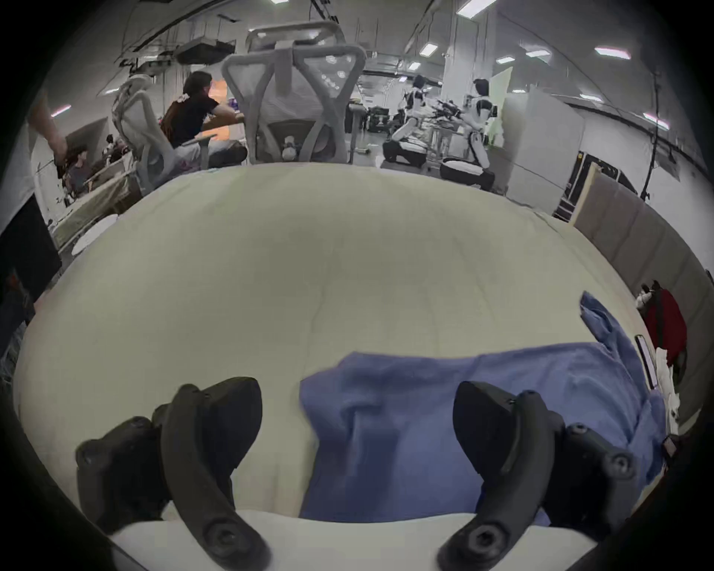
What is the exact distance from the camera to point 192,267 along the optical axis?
0.237 m

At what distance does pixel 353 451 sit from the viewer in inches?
4.49

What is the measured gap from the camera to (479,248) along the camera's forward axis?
1.104 ft

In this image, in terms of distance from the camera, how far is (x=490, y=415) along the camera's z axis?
0.204 ft

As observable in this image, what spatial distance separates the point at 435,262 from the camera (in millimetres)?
288

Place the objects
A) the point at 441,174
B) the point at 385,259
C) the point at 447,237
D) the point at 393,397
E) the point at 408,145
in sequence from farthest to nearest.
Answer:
the point at 408,145
the point at 441,174
the point at 447,237
the point at 385,259
the point at 393,397

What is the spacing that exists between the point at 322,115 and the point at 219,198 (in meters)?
0.528

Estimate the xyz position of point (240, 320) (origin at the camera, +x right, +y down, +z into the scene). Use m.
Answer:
(-0.117, 0.034, 0.189)

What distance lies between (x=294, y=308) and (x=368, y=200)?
316mm

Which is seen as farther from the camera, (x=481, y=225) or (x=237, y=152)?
(x=237, y=152)

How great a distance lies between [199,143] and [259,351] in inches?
52.09

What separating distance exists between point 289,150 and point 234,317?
2.495 ft

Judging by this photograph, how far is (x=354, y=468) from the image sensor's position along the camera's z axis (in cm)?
10.6

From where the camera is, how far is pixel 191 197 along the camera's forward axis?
17.06 inches

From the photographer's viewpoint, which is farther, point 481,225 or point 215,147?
point 215,147

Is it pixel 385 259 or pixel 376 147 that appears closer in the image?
pixel 385 259

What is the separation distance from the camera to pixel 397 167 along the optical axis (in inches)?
105.80

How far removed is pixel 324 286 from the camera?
0.767 ft

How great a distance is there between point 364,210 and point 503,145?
3.260 metres

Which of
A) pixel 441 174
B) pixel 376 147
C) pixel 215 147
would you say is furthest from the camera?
pixel 376 147

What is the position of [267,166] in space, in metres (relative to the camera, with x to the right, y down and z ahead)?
(-0.321, -0.427, 0.634)

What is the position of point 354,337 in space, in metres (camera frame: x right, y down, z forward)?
(-0.003, 0.047, 0.190)

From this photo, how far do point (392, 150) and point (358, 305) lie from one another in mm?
3303
